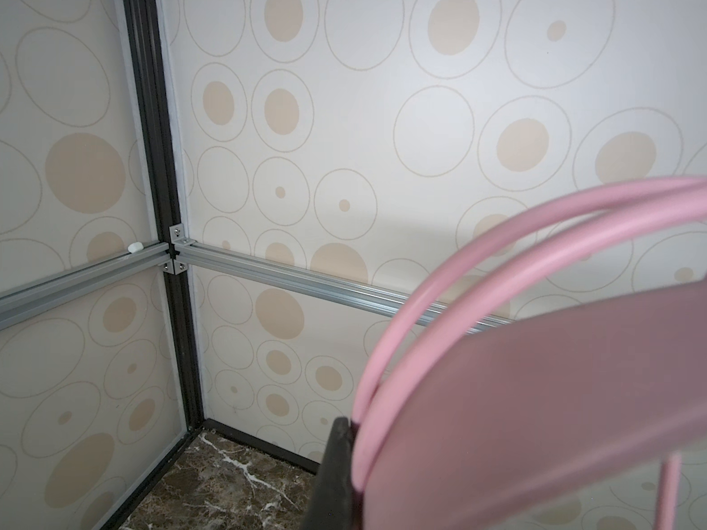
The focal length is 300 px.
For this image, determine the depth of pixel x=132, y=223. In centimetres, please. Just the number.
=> 52.0
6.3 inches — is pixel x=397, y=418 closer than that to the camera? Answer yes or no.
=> yes
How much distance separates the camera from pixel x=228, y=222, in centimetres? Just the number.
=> 55.0
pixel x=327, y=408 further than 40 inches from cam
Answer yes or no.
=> no
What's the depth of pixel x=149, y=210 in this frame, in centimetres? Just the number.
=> 54.4
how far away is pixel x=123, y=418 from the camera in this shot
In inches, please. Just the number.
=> 22.9
